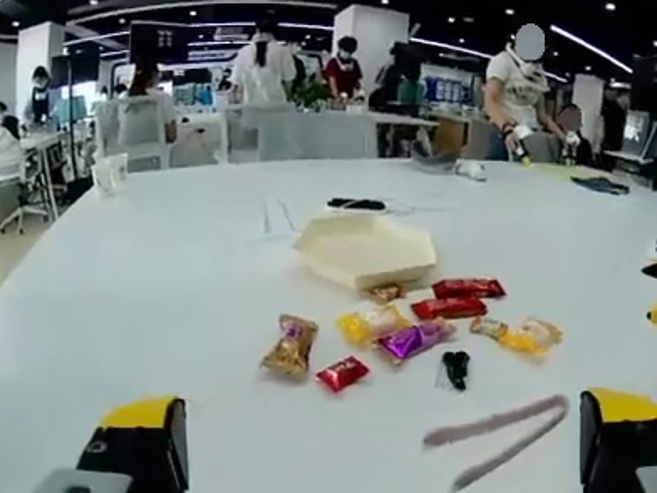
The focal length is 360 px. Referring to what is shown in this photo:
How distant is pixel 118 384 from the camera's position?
278 mm

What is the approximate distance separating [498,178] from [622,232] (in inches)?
19.44

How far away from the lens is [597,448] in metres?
0.06

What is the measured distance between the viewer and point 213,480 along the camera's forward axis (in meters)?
0.21

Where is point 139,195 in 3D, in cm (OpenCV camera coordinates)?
(-48.5, -12.3, 80.5)

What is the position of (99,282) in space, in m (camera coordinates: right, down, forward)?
(-0.335, 0.054, 0.435)

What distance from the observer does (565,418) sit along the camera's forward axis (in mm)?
239

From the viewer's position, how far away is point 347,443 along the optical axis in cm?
24.4

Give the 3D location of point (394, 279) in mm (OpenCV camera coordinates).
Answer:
(85, 42, 449)

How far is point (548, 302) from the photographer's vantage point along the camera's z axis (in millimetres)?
414

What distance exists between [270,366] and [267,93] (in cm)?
243.4

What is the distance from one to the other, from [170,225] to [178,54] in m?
2.66

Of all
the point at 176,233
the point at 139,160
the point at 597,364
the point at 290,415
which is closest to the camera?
the point at 290,415

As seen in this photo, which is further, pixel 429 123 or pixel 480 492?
pixel 429 123

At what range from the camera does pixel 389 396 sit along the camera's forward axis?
289 millimetres

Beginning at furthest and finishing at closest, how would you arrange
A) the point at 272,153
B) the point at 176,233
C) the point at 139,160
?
the point at 139,160 > the point at 272,153 > the point at 176,233

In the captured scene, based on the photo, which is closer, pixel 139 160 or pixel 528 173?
pixel 528 173

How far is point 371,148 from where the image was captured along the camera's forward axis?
1.32 meters

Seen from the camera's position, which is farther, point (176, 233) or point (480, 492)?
point (176, 233)

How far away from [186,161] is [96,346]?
232.0 centimetres

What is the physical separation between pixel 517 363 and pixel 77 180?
3933 millimetres

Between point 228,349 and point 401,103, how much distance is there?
13.824ft

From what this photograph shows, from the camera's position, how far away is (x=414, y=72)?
3901mm
